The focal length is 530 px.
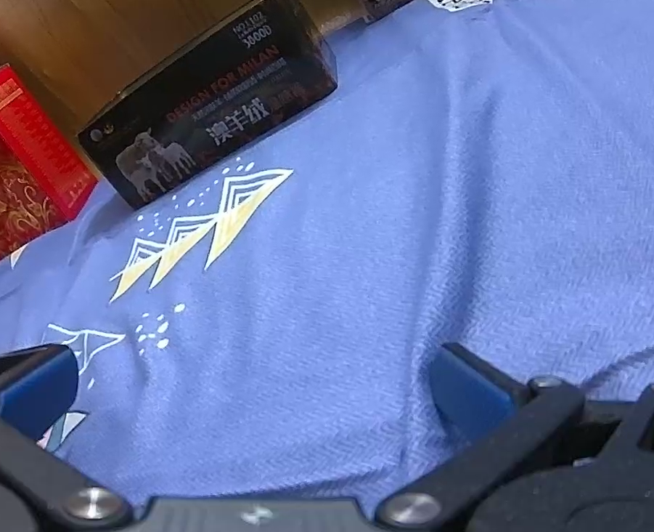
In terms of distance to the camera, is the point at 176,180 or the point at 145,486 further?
the point at 176,180

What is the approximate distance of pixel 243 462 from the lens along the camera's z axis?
171mm

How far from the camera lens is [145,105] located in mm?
375

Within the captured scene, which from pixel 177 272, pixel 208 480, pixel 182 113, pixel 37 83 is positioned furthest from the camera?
pixel 37 83

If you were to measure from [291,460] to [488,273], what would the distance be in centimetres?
8.7

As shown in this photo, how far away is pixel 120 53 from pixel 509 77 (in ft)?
1.589

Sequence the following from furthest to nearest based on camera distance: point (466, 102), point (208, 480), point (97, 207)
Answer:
1. point (97, 207)
2. point (466, 102)
3. point (208, 480)

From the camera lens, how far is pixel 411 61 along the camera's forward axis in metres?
0.314

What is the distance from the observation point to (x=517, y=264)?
170 mm

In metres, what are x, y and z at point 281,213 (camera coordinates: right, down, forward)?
(-0.023, -0.027, 0.279)

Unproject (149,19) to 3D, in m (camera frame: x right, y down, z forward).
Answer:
(-0.195, -0.277, 0.540)

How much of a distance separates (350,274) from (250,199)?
121 mm

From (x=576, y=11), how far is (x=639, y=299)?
0.618 feet

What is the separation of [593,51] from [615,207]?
102mm

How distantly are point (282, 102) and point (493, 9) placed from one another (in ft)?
0.537

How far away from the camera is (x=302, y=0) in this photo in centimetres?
54.0

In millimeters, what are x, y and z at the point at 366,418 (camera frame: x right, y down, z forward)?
(13, 46, 160)

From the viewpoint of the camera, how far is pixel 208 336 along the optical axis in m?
0.238

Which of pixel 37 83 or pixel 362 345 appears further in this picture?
pixel 37 83

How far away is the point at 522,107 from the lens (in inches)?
8.68

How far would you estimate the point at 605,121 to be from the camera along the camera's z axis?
18.6cm

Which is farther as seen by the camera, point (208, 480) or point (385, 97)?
point (385, 97)

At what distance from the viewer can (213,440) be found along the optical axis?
0.186m
